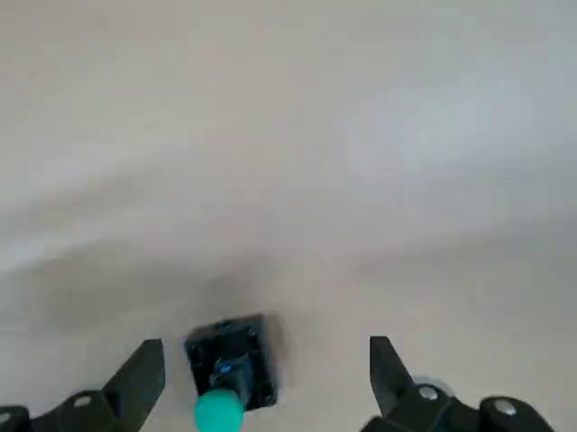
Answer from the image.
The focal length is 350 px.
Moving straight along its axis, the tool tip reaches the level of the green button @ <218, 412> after 10.7 cm.
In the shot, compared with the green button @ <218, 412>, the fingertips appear higher.
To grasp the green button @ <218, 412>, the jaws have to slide left.
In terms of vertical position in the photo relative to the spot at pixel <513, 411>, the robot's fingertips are further up.
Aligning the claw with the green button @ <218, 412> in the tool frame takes 4.8 cm to the left and 11.4 cm down.
